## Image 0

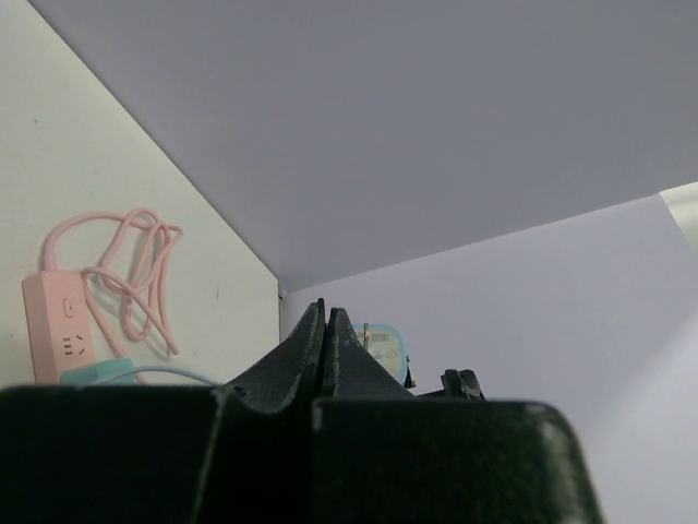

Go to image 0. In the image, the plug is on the left.
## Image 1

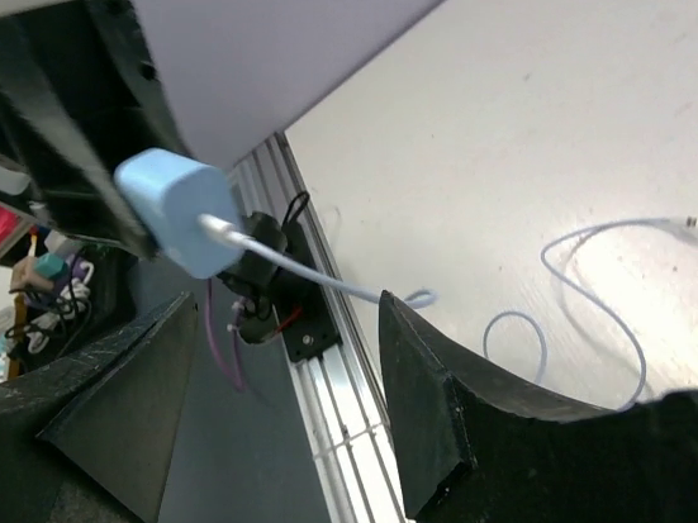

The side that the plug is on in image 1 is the left.
